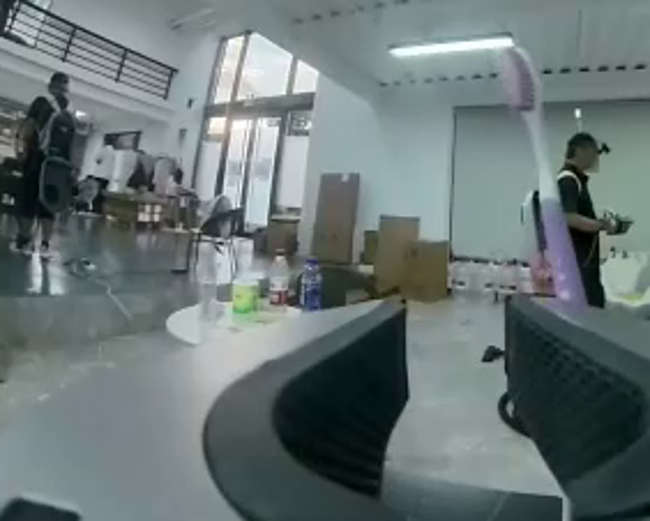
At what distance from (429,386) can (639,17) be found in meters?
3.45

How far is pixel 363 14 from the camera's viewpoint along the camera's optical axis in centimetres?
264.0

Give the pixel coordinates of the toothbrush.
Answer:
[561, 252]

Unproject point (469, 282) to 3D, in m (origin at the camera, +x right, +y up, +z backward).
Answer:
(1.637, -0.325, -3.959)

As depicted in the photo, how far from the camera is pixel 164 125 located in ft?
21.00

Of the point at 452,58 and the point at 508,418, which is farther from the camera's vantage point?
the point at 452,58

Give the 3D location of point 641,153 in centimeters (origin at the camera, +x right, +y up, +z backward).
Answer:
(364.5, 102.8, -280.3)

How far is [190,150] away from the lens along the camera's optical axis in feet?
19.93

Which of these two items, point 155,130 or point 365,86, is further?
point 155,130

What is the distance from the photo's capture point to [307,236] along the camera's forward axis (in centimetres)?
549.0

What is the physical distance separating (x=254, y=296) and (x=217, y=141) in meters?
5.30

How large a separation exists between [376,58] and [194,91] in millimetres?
3733

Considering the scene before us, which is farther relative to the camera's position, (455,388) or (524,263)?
(524,263)

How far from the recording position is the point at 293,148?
18.319ft

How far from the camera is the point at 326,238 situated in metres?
5.20

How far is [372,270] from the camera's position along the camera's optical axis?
4754 mm

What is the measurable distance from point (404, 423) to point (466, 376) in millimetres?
654

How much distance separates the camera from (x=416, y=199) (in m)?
4.53
